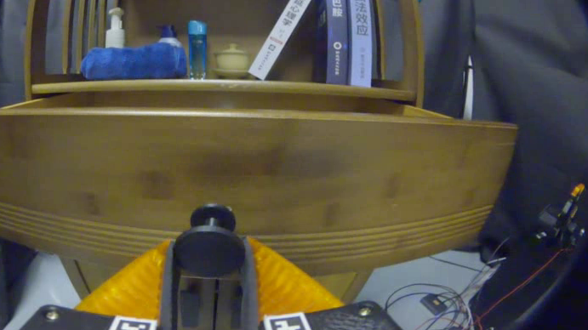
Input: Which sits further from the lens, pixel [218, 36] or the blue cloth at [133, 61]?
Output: Pixel [218, 36].
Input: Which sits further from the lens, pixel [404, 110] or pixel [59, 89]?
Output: Pixel [404, 110].
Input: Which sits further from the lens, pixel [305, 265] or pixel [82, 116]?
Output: Pixel [305, 265].
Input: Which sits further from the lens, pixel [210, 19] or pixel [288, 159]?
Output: Pixel [210, 19].
